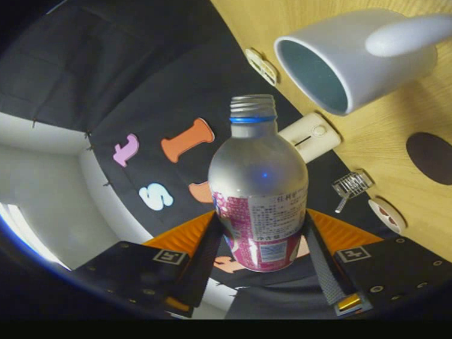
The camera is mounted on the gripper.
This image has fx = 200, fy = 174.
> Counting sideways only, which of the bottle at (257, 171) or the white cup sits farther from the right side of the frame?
the bottle
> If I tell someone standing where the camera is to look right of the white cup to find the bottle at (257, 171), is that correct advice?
no
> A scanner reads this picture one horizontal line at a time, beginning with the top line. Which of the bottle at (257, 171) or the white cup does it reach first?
the white cup
